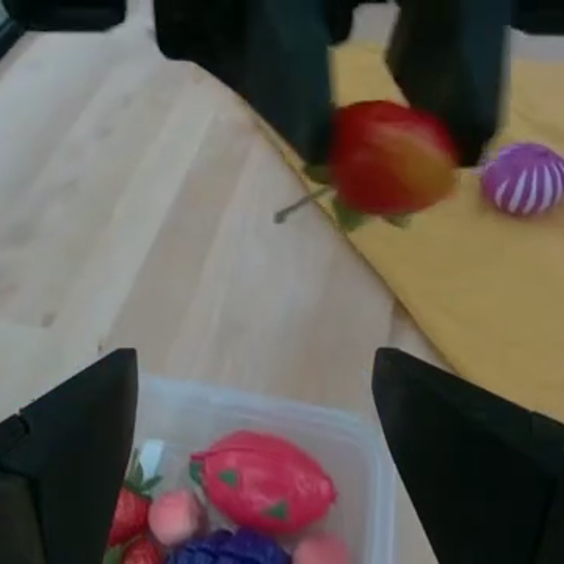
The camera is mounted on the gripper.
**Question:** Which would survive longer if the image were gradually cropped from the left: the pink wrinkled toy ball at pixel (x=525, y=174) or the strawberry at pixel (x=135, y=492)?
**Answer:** The pink wrinkled toy ball

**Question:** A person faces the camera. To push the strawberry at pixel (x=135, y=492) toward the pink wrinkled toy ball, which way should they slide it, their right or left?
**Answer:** Left

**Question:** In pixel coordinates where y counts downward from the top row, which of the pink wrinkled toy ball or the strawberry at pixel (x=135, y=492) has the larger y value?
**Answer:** The strawberry

